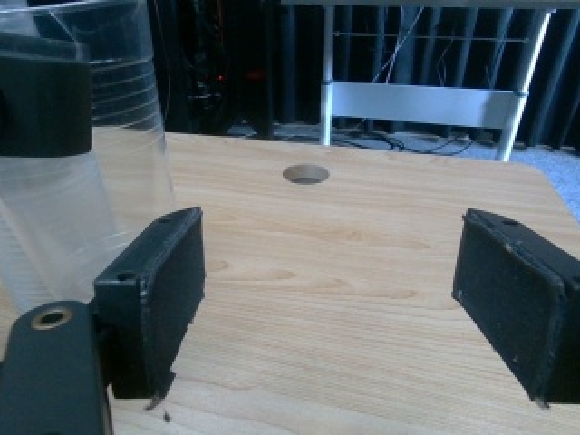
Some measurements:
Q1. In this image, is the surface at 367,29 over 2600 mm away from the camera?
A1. No

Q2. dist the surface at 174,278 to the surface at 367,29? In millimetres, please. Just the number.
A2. 2063

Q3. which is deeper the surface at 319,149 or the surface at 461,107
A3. surface at 461,107

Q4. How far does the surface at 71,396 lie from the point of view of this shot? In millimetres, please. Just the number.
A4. 49

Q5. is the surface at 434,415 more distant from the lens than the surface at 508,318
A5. Yes

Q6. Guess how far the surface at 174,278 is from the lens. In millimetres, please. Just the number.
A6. 80

